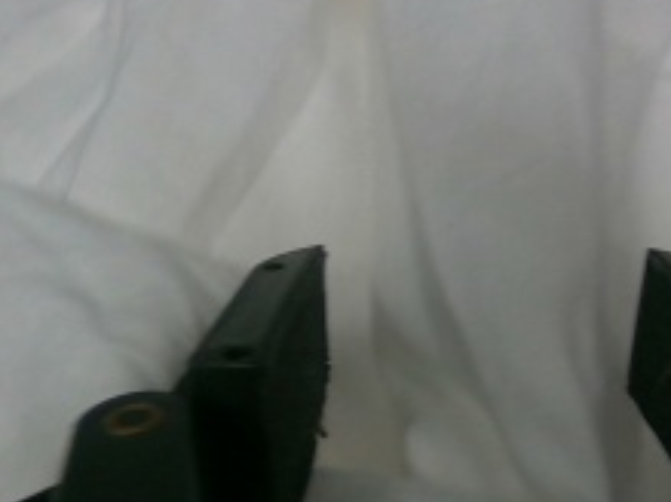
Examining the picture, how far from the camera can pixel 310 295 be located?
108 millimetres

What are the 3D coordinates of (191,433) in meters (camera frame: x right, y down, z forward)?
(-0.015, 0.020, 0.073)

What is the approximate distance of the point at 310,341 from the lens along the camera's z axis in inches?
4.25

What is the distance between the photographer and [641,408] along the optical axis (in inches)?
4.00

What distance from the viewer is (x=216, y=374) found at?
74mm

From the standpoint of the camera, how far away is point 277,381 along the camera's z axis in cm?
8.1

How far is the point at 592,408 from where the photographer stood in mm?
133

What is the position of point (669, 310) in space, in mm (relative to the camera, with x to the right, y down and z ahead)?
(48, 8, 90)

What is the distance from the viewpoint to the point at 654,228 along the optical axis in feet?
0.512

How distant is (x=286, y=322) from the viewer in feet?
0.286

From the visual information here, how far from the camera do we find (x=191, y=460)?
6.4 centimetres
